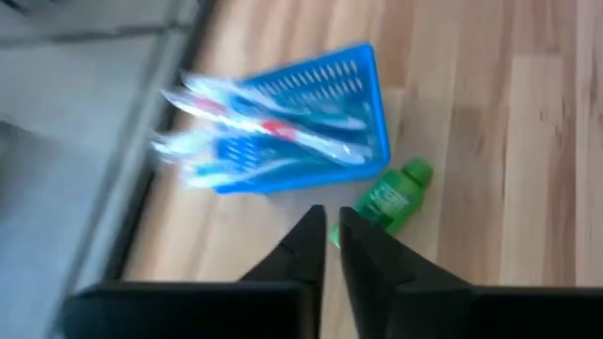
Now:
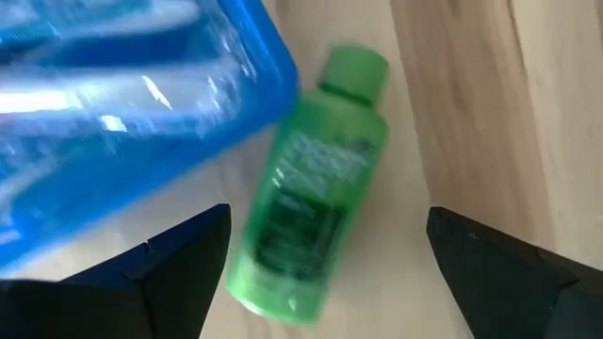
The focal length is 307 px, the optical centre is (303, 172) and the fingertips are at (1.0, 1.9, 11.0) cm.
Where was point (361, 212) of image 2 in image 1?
[401, 224]
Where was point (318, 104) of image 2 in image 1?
[398, 176]
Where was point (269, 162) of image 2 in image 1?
[371, 188]
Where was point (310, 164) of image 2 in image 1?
[385, 196]
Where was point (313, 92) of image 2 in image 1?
[398, 171]
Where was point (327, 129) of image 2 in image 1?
[398, 186]
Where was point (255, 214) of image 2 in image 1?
[358, 207]
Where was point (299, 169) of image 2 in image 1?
[380, 196]
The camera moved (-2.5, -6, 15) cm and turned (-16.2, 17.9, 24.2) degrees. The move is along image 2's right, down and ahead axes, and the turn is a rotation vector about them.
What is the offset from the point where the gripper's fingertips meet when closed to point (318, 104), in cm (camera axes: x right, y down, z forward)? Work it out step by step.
In image 1: (398, 176)
Lens distortion: small
Without the rotation = (398, 176) rotated by (16.2, -17.9, -24.2) degrees = (278, 71)
Disparity in x = 278 - 318 = -40 px
Pixels from centre = 278 - 303 = -25 px
Depth = (focal length * move right - pixels from centre * move ahead) / disparity = (307 * (-2.5) - (-25) * 15) / (-40) = (-767.5 - (-375)) / (-40) = -392.5 / (-40) = 9.8 cm
Right of the camera = (x - centre x) * depth / focal length = (318 - 303) * 9.8 / 307 = 0.5 cm
Down from the camera = (y - centre y) * depth / focal length = (104 - 172) * 9.8 / 307 = -2.2 cm
Offset = (right, down, depth) - fingertips = (0.5, -2.2, 9.8) - (1.0, 1.9, 11.0) = (-0.5, -4.1, -1.2) cm
Between the fingers? no
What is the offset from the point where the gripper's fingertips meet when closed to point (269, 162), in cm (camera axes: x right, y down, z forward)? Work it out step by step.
In image 1: (371, 188)
Lens distortion: small
Without the rotation = (371, 188) rotated by (16.2, -17.9, -24.2) degrees = (259, 93)
Disparity in y = 93 - 162 = -69 px
Pixels from centre = 93 - 172 = -79 px
Depth = (focal length * move down - pixels from centre * move ahead) / disparity = (307 * (-6) - (-79) * 15) / (-69) = (-1842 - (-1185)) / (-69) = -657 / (-69) = 9.5 cm
Right of the camera = (x - centre x) * depth / focal length = (269 - 303) * 9.5 / 307 = -1.1 cm
Down from the camera = (y - centre y) * depth / focal length = (162 - 172) * 9.5 / 307 = -0.3 cm
Offset = (right, down, depth) - fingertips = (-1.1, -0.3, 9.5) - (1.0, 1.9, 11.0) = (-2.1, -2.2, -1.5) cm
Between the fingers? no
